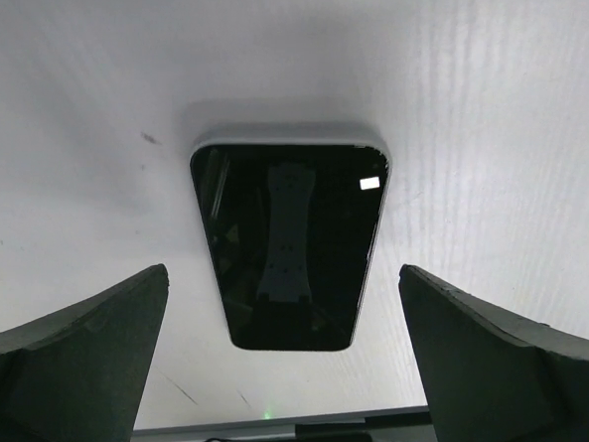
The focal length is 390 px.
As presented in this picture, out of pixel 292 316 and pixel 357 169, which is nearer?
pixel 357 169

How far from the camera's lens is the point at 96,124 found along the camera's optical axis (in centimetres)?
13.6

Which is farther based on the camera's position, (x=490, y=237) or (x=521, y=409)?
(x=490, y=237)

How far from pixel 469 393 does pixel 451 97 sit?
0.091m

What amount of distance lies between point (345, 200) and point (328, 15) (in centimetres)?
6.3

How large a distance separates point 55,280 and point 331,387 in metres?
0.200

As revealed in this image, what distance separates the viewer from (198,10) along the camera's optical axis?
0.365 feet

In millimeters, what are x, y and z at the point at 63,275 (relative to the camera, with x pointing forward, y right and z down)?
(196, -119, 28)

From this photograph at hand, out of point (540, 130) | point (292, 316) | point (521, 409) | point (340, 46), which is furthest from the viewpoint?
point (292, 316)

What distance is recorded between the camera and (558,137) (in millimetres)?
141

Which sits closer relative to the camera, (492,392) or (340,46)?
(492,392)

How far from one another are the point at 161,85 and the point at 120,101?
0.053 ft

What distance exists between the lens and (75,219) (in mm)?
168

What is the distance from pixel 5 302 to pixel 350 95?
0.218m

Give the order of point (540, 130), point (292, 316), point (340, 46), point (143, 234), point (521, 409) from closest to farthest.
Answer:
point (521, 409)
point (340, 46)
point (540, 130)
point (143, 234)
point (292, 316)

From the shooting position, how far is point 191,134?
13.9cm

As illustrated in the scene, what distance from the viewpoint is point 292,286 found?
185 millimetres

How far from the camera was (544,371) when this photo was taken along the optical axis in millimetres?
66

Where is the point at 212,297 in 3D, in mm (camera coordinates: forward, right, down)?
(209, -45, 41)

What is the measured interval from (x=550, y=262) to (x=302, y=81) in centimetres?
15.1

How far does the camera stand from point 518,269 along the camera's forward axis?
192 mm

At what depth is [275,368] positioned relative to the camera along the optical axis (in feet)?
0.881

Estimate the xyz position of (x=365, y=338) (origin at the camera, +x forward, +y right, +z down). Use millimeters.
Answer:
(238, 43, 72)
